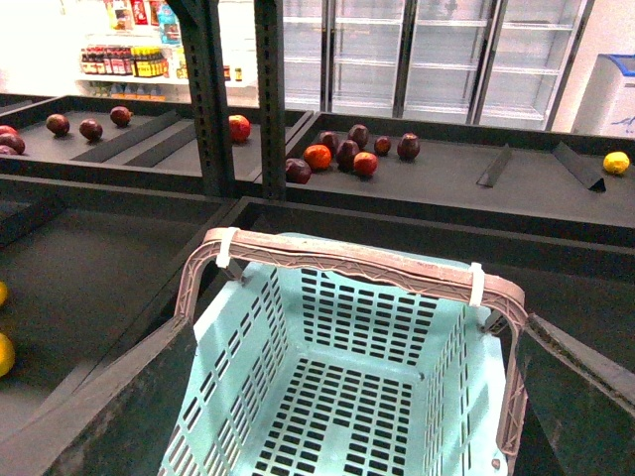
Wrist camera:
Out of the point at x=27, y=150 and the point at x=291, y=250, which is closer in? point at x=291, y=250
Quick one: depth of the point at x=400, y=330 in inches? Digits only. 21.9
Which is at a greater distance from the camera, the point at x=580, y=162 or the point at x=228, y=133? point at x=580, y=162
Which is closest to the camera between the point at x=414, y=430 and the point at x=133, y=304? point at x=414, y=430
